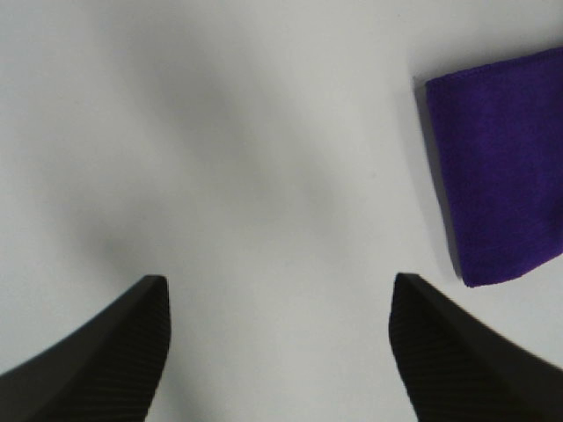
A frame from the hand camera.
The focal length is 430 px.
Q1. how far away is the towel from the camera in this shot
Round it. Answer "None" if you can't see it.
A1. 27 cm

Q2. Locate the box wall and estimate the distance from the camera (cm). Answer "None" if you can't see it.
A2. None

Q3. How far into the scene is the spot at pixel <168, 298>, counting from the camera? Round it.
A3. 12 cm

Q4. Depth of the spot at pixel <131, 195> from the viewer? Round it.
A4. 24 cm

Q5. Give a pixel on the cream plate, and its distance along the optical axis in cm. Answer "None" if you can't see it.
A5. None

